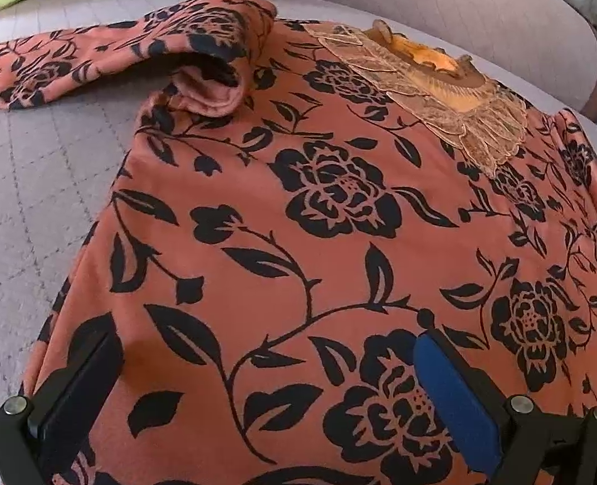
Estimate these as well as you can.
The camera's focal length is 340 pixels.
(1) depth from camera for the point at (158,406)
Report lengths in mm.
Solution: It's roughly 108 mm from the lens.
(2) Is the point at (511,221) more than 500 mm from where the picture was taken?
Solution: no
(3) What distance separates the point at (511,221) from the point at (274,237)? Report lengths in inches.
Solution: Approximately 7.2 in.
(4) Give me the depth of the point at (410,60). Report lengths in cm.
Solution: Roughly 32.8 cm.
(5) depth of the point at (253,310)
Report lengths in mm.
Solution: It's roughly 139 mm from the lens.
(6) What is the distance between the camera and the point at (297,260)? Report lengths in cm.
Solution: Estimated at 15.7 cm.
